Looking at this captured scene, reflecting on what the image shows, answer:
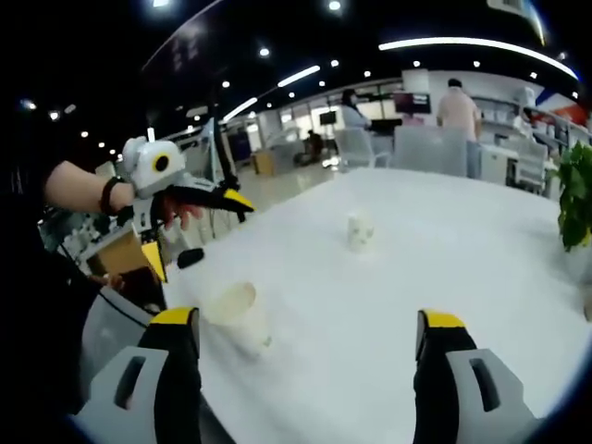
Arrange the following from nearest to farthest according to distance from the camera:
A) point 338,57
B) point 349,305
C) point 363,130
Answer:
point 349,305 → point 363,130 → point 338,57

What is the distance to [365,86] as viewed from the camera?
451.1 cm

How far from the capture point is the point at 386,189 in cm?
75.1

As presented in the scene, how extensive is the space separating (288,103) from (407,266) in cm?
622.4

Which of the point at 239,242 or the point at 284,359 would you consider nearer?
the point at 284,359

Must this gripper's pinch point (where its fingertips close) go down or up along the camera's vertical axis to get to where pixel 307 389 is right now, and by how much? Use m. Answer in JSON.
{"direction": "down", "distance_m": 0.149}

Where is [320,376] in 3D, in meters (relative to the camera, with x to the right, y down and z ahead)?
(0.018, 0.193, 0.196)

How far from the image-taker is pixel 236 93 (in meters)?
4.297

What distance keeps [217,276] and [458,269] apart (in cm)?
53.3

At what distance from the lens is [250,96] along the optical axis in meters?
4.702

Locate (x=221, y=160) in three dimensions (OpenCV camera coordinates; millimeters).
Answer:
(-342, -263, 712)

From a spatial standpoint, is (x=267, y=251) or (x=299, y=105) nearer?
(x=267, y=251)

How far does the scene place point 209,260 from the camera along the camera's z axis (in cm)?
50.4

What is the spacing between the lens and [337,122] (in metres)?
4.255

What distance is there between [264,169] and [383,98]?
156.74 inches

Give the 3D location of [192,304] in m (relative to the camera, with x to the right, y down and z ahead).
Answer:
(-0.244, 0.171, 0.348)

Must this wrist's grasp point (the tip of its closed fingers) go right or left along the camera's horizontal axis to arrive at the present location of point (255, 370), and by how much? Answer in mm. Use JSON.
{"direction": "left", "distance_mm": 82}

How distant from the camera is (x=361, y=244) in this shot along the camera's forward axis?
411 mm

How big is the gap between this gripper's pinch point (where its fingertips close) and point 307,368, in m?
0.158

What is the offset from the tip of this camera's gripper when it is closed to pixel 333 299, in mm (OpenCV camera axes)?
(35, 71, 190)

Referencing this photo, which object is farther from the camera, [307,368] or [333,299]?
[333,299]

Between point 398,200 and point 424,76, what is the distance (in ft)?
16.557

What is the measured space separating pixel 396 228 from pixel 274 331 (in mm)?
386

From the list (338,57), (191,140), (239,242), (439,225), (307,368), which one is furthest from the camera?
(191,140)

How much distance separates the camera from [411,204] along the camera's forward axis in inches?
22.96

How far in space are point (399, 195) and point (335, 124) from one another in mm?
4367

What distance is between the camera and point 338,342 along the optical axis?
0.241m
